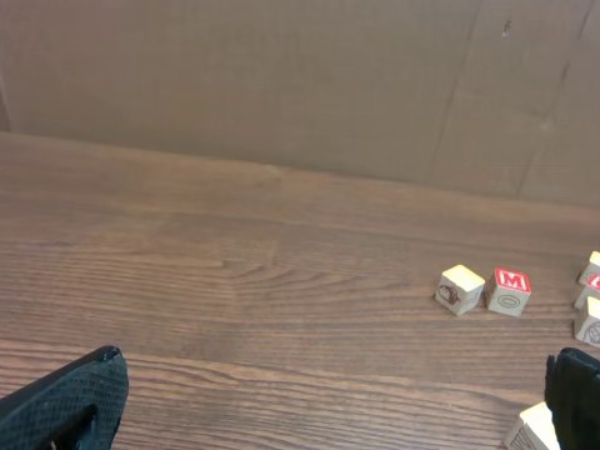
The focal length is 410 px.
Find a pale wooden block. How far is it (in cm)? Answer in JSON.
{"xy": [460, 286], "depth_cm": 36.3}
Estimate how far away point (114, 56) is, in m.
0.562
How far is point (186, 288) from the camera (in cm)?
35.8
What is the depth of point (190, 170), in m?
0.565
